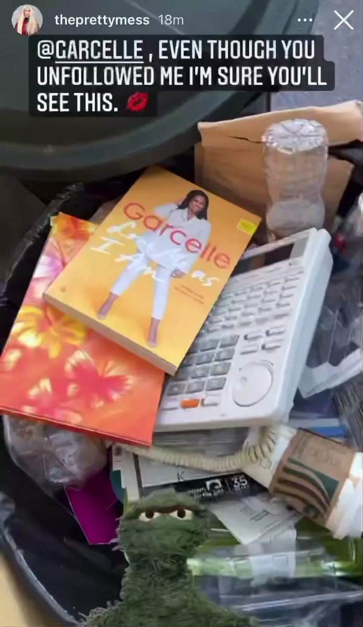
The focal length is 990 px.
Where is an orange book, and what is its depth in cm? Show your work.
Position in the image: (156, 267)
Endpoints: (97, 329), (219, 198)
Size in the image = √((219 − 97)² + (329 − 198)²) = 179 px
Real size ≈ 22.5 cm
Depth = focal length × real size ÷ size in the image = 990 × 22.5 ÷ 179 = 124.4 cm
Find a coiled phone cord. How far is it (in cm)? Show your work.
Position in the image: (207, 461)
Endpoints: (123, 448), (272, 449)
Size in the image = √((272 − 123)² + (449 − 448)²) = 149 px
Real size ≈ 17.5 cm
Depth = focal length × real size ÷ size in the image = 990 × 17.5 ÷ 149 = 116.3 cm
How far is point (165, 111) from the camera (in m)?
1.221
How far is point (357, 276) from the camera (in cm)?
124.2
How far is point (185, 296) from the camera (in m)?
1.226
